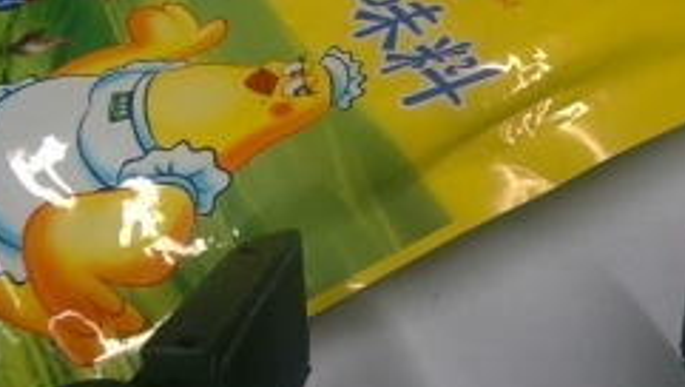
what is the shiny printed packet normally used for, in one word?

packaging

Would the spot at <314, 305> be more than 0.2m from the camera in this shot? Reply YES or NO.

NO

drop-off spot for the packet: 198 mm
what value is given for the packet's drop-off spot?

198 mm

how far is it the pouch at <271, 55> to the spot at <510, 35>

0.049m

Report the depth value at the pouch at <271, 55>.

0.130m

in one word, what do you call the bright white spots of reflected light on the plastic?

glare

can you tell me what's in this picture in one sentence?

a shiny yellow and green packet with a cartoon chicken in a white apron and blue chinese characters lies on a pale surface, with a dark gripper finger in front of it.

